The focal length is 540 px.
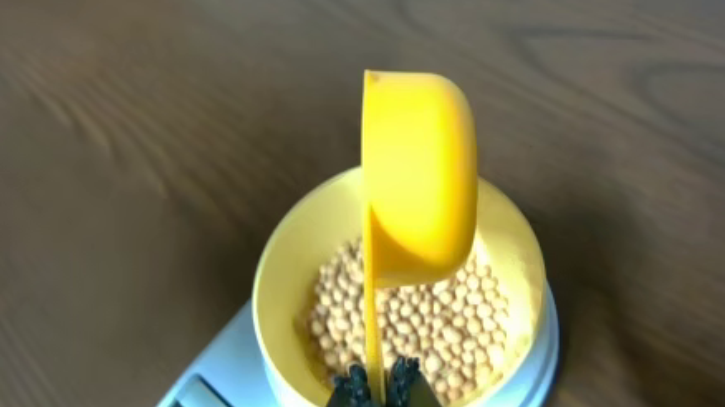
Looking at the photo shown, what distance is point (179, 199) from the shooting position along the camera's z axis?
377 millimetres

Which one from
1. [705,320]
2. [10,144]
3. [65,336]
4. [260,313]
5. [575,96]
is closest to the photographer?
[260,313]

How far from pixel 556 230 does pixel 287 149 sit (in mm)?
189

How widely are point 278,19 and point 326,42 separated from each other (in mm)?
60

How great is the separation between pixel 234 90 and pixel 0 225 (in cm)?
20.1

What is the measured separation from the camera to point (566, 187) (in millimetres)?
320

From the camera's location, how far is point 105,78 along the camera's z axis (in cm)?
47.4

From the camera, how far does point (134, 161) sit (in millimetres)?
408

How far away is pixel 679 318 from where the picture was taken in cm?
26.5

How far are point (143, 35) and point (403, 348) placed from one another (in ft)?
1.342

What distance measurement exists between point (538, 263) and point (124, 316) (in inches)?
10.03

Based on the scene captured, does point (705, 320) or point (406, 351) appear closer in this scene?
point (406, 351)

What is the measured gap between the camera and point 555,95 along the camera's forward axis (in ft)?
1.186

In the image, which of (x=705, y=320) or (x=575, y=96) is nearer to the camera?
(x=705, y=320)

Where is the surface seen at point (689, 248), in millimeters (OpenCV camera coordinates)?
(175, 24, 284)

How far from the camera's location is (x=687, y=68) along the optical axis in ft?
1.157

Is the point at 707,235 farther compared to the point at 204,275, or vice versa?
the point at 204,275

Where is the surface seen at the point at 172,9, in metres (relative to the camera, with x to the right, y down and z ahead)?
(-0.179, -0.183, 0.515)

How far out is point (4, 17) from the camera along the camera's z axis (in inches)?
22.50

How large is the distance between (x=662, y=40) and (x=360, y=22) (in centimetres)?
22.4

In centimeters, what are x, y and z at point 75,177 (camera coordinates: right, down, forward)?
(-21.9, -1.9, 41.1)

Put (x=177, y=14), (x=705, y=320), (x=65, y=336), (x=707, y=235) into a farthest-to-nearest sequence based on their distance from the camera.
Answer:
(x=177, y=14), (x=65, y=336), (x=707, y=235), (x=705, y=320)

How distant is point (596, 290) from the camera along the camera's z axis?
28.1cm
